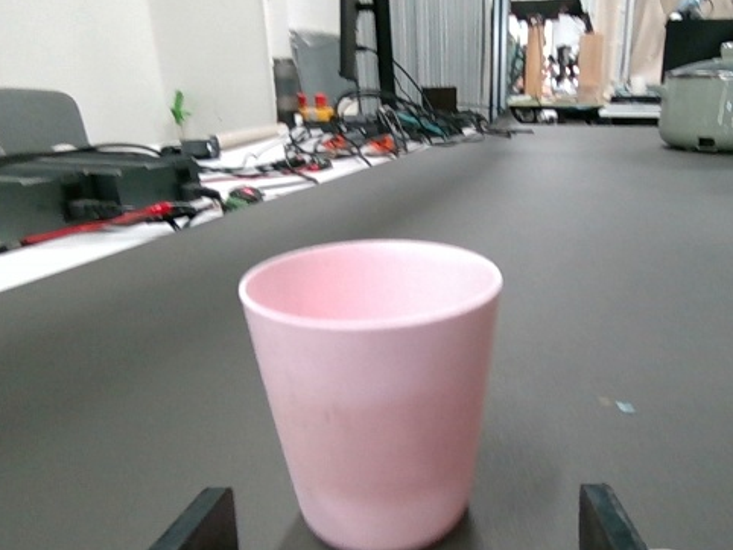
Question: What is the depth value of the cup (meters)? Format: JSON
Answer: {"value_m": 0.147}

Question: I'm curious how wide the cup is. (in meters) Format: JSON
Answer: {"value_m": 0.065}

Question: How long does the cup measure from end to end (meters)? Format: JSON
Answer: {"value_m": 0.101}

